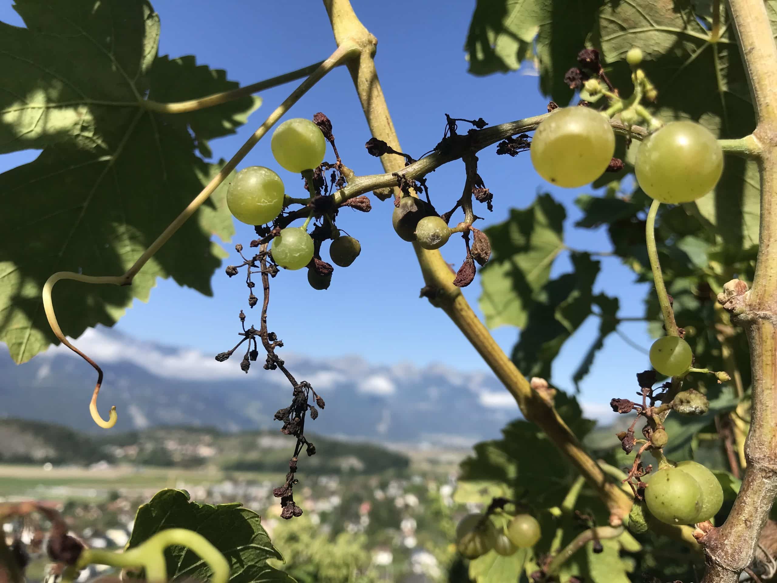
- true width of the green grape near 679,162: 15 millimetres
- width of the curled tendril near 68,343: 18 millimetres
- the grape leaf near 526,459 distance to camera: 244 millimetres
- distance from the curled tendril near 68,343 to the grape leaf near 526,459: 167 millimetres
- the curled tendril near 68,343 vs the green grape near 679,162 farther: the curled tendril
